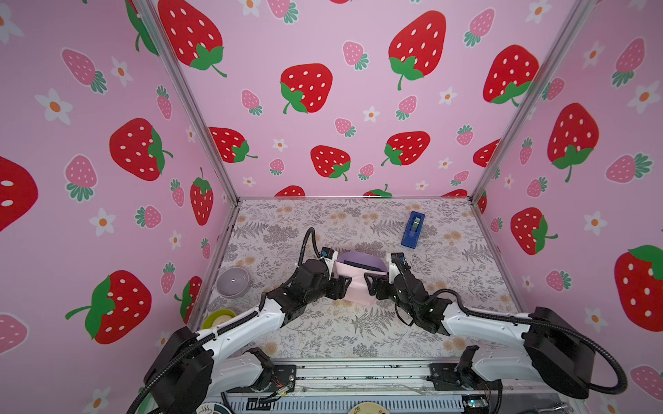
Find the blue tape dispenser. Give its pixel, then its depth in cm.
(412, 230), 104.5 cm
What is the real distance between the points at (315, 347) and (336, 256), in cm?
31.3
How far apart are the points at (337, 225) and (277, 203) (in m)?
0.33
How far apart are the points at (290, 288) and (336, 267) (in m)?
0.19
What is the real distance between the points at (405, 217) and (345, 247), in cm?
32.9
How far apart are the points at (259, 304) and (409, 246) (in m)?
0.68
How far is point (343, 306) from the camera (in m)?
0.90
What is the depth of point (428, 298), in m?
0.66
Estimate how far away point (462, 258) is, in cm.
102.9
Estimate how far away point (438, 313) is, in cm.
61.0
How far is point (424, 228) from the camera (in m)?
1.13
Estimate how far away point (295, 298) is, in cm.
61.6
